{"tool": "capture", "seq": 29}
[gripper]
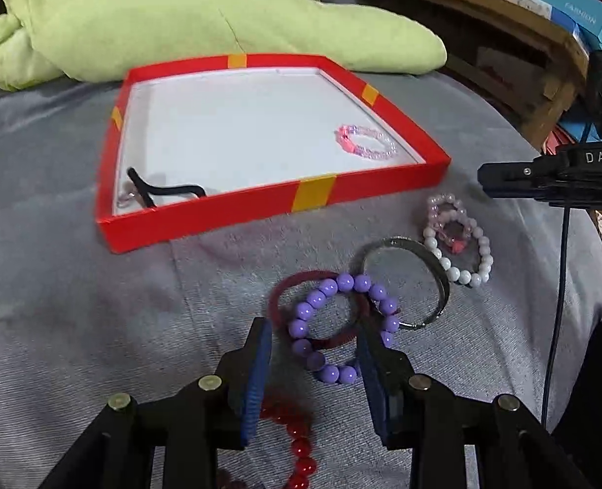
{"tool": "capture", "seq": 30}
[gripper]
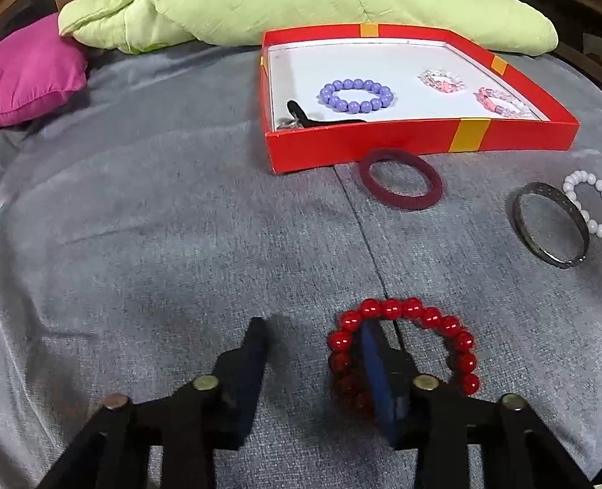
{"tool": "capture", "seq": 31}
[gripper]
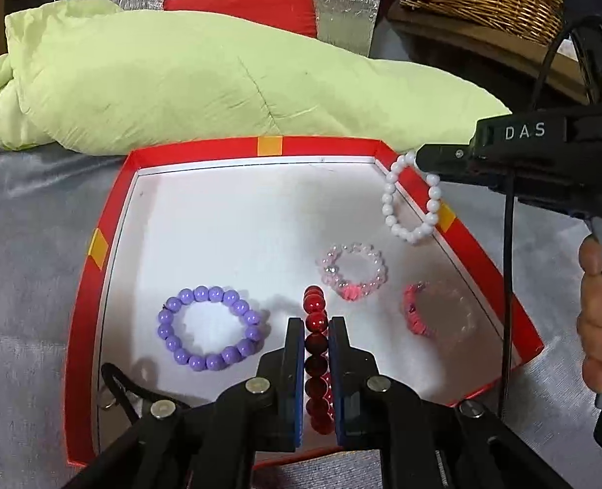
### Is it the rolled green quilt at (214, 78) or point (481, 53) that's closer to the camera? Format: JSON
{"result": "rolled green quilt at (214, 78)"}

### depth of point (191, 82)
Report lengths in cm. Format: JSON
{"result_cm": 25.4}

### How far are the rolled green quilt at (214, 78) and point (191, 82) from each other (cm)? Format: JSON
{"result_cm": 2.3}

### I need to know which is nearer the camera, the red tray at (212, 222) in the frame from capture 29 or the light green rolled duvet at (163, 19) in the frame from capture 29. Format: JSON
{"result": "red tray"}

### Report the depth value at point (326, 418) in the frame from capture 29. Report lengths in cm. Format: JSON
{"result_cm": 12.6}

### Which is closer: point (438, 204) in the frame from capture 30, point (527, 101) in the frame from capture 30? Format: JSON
{"result": "point (438, 204) in the frame from capture 30"}

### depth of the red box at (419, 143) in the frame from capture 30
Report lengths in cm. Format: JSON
{"result_cm": 17.8}

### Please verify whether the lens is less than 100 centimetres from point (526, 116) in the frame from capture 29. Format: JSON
{"result": true}

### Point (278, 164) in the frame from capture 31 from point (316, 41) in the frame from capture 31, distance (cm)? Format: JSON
{"result_cm": 17.2}

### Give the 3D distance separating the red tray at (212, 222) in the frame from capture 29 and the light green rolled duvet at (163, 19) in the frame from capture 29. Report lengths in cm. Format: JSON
{"result_cm": 31.1}

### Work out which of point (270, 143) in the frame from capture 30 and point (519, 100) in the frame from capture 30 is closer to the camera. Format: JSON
{"result": "point (270, 143) in the frame from capture 30"}

